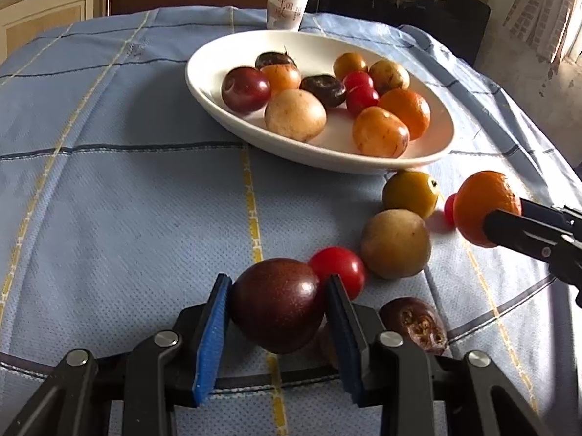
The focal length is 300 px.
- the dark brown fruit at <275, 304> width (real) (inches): 1.5
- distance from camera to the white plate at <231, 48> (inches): 11.4
